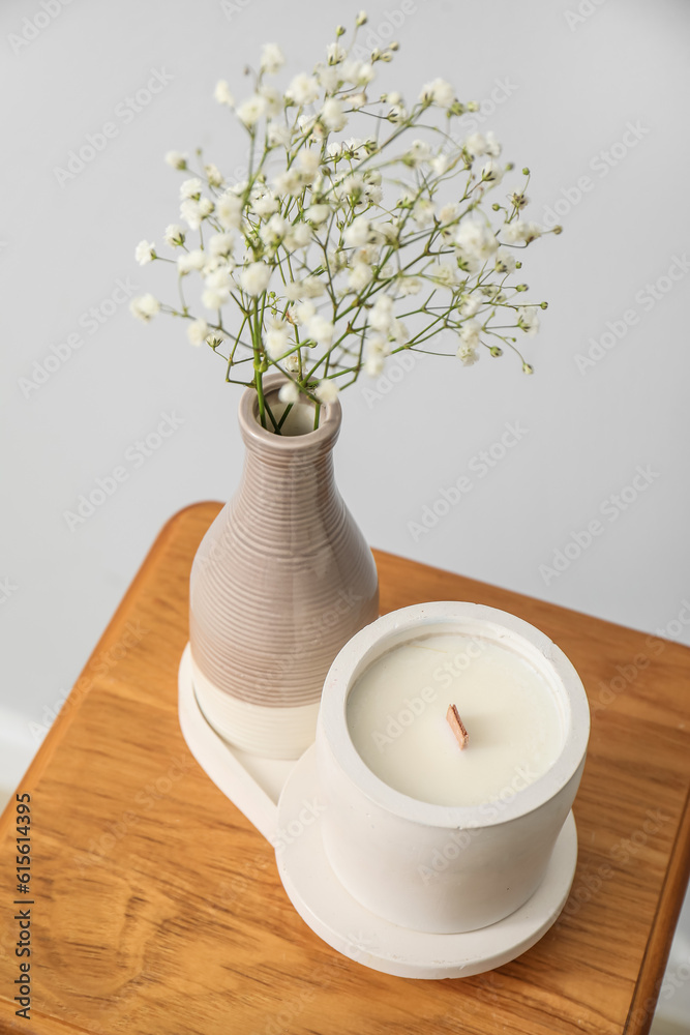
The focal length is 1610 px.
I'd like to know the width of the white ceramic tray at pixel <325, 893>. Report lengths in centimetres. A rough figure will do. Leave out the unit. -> 12
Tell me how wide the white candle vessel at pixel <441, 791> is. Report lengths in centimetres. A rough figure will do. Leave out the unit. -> 10
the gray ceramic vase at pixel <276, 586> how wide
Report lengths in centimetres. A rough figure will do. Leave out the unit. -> 8
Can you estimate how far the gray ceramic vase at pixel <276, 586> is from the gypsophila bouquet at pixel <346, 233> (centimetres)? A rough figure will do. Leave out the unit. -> 17
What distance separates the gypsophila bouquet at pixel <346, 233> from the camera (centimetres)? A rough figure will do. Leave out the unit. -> 55
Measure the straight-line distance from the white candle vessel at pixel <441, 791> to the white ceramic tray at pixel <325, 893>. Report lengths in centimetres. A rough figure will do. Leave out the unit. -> 9
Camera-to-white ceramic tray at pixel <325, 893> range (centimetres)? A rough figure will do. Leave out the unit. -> 66
